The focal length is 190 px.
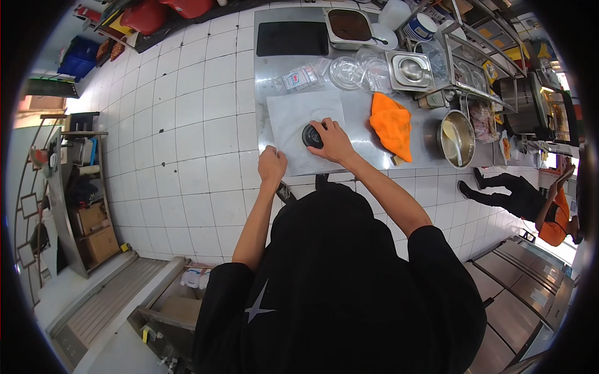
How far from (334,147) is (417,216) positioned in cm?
29.0

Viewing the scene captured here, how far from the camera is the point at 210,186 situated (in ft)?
4.909

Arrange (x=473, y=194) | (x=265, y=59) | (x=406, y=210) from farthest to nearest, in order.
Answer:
(x=473, y=194) → (x=265, y=59) → (x=406, y=210)

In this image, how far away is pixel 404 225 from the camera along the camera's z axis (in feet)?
1.309

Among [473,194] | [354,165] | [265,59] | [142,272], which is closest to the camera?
[354,165]

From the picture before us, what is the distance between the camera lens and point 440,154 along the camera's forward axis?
642 millimetres

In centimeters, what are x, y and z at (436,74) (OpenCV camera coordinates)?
(51.8, -44.2, 47.5)

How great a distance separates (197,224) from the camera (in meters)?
1.547

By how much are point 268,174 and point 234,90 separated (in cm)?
122.8

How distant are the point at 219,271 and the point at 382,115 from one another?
25.22 inches

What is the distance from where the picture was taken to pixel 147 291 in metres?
0.941

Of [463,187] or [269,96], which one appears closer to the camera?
[269,96]

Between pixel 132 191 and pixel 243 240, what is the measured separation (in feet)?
6.567

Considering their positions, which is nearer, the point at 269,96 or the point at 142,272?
the point at 269,96

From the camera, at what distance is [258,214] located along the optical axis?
47.4cm

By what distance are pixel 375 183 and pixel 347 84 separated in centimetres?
35.8

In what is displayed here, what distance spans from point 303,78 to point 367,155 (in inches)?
13.34

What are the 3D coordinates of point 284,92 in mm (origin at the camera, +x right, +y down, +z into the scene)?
(-46, -322, 558)

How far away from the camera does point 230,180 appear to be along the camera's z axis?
58.98 inches

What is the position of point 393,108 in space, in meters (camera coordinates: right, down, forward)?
(0.329, -0.292, 0.563)

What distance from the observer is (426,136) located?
24.67 inches

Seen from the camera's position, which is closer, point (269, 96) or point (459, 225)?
point (269, 96)

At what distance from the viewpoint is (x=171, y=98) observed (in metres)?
1.340
